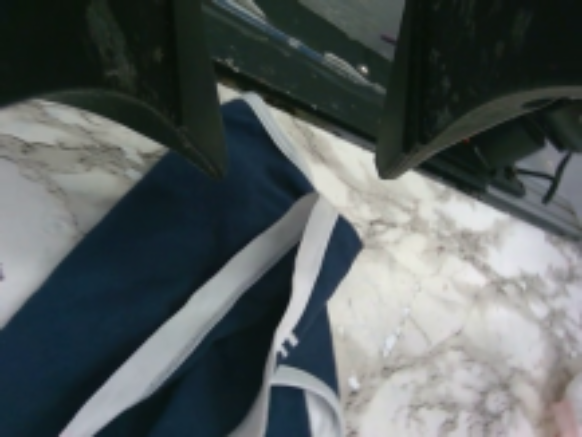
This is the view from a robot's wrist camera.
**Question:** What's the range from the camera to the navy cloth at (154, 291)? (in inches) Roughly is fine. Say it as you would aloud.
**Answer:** Six inches

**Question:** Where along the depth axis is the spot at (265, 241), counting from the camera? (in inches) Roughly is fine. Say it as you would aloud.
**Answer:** Six inches

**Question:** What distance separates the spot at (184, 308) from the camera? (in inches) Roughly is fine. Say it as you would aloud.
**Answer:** Six inches

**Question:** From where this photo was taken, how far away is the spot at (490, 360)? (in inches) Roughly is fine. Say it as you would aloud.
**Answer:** Eleven inches

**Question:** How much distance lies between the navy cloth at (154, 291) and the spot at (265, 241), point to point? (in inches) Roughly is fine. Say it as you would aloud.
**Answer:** Two inches

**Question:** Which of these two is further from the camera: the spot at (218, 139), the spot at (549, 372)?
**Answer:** The spot at (549, 372)

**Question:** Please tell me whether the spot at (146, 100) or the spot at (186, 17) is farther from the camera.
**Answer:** The spot at (186, 17)

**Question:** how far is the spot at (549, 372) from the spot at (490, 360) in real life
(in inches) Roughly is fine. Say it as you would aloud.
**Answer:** Four inches

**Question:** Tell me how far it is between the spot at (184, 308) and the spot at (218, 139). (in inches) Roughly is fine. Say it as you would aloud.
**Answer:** Three inches

